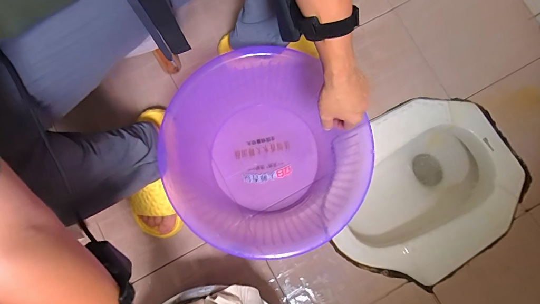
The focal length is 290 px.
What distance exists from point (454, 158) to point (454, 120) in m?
0.14

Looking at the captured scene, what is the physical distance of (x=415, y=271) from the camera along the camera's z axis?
0.67m

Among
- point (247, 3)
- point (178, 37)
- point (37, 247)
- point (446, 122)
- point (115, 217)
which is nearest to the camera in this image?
point (37, 247)

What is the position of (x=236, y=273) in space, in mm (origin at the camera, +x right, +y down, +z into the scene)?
(-80, 290, 701)

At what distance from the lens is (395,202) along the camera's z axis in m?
0.85

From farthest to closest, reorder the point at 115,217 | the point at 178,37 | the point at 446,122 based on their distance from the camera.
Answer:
the point at 446,122 → the point at 115,217 → the point at 178,37

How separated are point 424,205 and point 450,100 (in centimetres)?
28.2

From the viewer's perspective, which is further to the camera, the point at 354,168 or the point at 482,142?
the point at 482,142

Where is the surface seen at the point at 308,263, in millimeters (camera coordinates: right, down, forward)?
(90, 258, 681)

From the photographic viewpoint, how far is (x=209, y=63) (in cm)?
60.2

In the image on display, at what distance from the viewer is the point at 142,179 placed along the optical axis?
21.71 inches

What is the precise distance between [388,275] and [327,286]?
0.14 m

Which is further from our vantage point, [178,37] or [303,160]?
[303,160]

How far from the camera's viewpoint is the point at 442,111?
2.473 feet

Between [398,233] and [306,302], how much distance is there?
31.9cm

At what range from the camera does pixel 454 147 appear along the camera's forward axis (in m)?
0.82

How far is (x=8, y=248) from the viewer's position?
23.2 centimetres

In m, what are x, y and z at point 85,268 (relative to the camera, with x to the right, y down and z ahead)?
(-0.187, 0.118, 0.297)

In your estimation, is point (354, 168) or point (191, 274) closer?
point (354, 168)

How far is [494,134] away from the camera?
0.73 m

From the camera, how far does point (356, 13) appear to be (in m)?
0.38

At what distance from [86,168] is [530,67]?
1053 mm

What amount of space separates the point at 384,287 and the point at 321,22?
598mm
